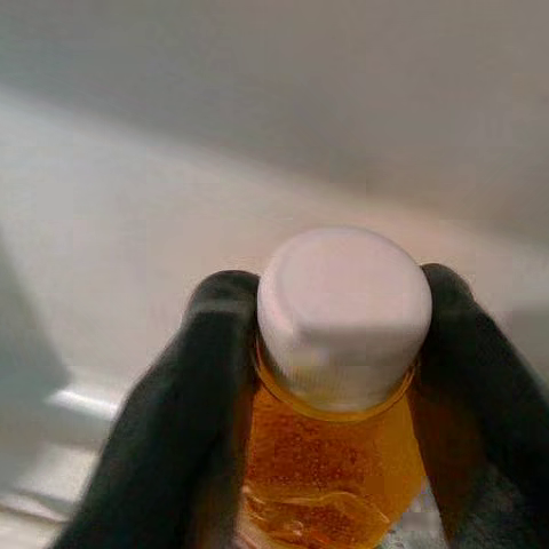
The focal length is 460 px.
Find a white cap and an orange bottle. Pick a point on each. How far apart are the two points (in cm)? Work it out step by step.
White cap: pixel (344, 302), depth ≈ 7.2 cm
Orange bottle: pixel (334, 474), depth ≈ 9.4 cm
Offset across the image ≈ 3.7 cm
Depth offset = 9.4 - 7.2 = 2.2 cm
Distance = sqrt(offset across the image^2 + depth offset^2) = sqrt(3.7^2 + 2.2^2) = 4.3 cm
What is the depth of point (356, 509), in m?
0.101
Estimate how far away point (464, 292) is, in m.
0.081
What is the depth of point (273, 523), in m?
0.103
